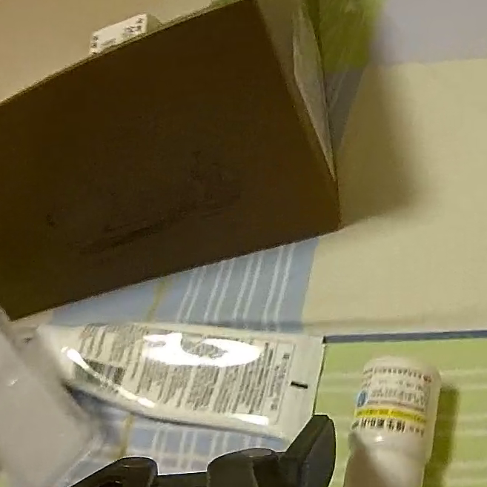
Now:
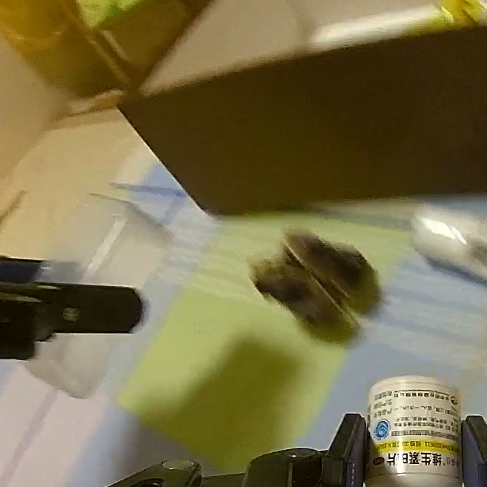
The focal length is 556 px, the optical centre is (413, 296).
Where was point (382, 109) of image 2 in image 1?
out of view
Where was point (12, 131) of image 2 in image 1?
out of view
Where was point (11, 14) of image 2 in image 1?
out of view
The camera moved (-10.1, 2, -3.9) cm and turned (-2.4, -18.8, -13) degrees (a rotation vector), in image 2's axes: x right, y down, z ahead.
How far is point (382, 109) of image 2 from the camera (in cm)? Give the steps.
In image 1: out of view, so can't triangulate
Depth by eye ≈ 27.5 cm
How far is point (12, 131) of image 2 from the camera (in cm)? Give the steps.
In image 1: out of view, so can't triangulate
Depth by eye ≈ 133.1 cm
